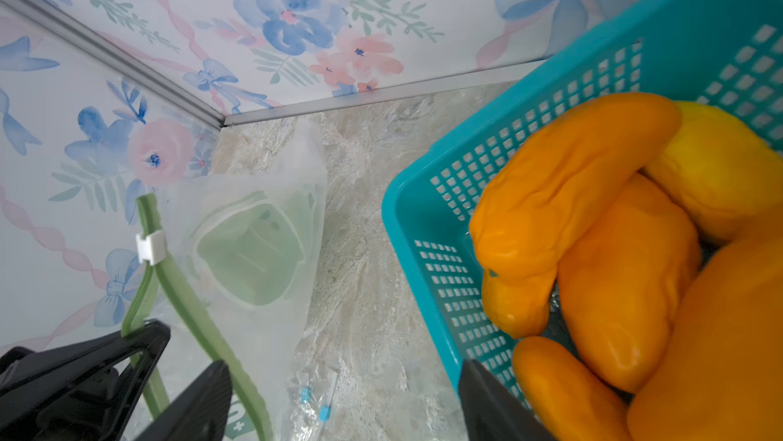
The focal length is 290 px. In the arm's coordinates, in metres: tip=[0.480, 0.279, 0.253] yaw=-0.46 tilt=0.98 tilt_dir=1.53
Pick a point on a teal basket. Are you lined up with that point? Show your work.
Teal basket: pixel (697, 42)
Where the gripper would land, going straight down: (453, 357)
Gap right in the picture ≈ 0.185 m
Gap up in the picture ≈ 0.191 m
Picture right, in the arm's axes = (cos(yaw), sin(yaw)) = (cos(-0.46), sin(-0.46)) = (0.896, -0.444)
Picture up, in the arm's axes = (-sin(yaw), cos(yaw)) = (0.444, 0.896)
Move = gap right × picture right + gap up × picture up = 0.185 × (0.896, -0.444) + 0.191 × (0.444, 0.896) = (0.251, 0.089) m
Goal = tip + move = (0.480, 0.279) + (0.251, 0.089) = (0.731, 0.368) m
Distance to move = √(0.251² + 0.089²) = 0.266 m
Lined up (within 0.02 m)? 0.266 ≥ 0.02, so no
